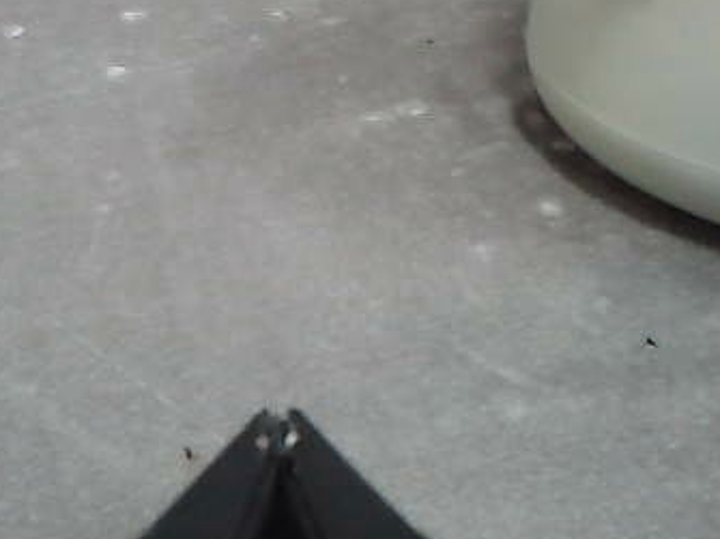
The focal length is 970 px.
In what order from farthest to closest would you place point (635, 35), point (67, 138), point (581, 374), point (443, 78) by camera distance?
1. point (443, 78)
2. point (67, 138)
3. point (635, 35)
4. point (581, 374)

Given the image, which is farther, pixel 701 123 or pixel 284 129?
pixel 284 129

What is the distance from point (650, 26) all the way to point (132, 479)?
21.0 centimetres

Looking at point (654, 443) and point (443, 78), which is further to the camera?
point (443, 78)

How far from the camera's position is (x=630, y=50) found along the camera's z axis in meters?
0.326

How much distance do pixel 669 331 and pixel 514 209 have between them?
0.079 meters

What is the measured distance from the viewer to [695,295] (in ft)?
1.078

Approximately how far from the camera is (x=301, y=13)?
52.8 cm

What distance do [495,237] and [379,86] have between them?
0.426 feet

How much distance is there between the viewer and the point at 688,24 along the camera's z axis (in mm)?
305

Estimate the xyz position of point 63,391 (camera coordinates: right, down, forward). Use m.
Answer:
(-0.090, 0.037, 0.291)

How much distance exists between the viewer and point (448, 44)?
49.2cm

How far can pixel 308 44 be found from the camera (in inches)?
19.50

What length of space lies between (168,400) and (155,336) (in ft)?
0.100

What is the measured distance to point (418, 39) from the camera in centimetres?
49.5

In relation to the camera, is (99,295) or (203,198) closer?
(99,295)

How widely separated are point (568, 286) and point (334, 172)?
0.109 m

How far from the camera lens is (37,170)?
395mm

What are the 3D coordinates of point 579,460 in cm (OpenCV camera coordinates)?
(5.9, 5.2, 27.3)

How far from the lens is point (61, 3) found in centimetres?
54.6

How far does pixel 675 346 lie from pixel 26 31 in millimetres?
377

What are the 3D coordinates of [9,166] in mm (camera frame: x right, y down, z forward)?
(-147, -43, 398)

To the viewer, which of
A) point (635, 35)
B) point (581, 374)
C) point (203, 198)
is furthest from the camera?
point (203, 198)
